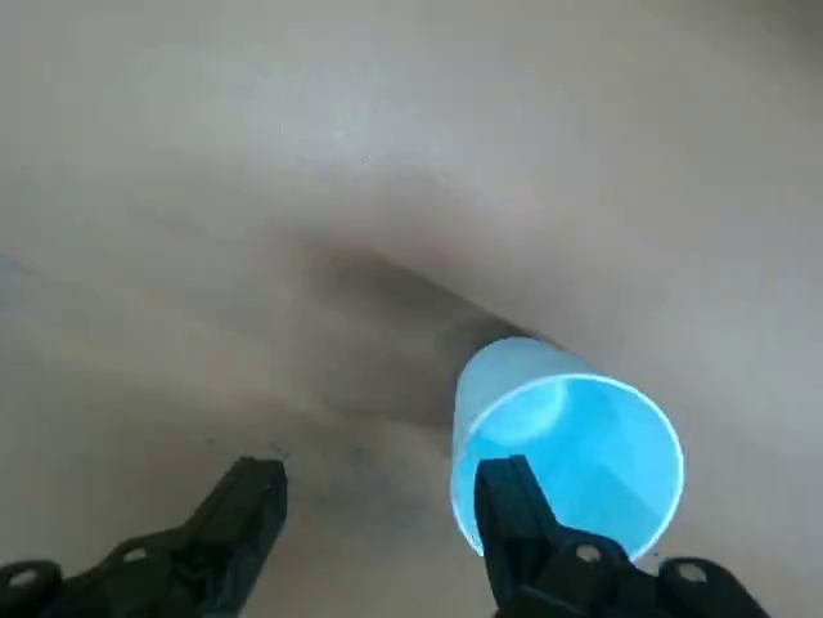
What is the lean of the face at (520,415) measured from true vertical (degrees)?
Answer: 89
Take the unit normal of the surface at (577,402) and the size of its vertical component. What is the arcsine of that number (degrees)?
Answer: 15
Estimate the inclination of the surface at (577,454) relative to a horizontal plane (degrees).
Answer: 83
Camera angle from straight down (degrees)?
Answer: 13
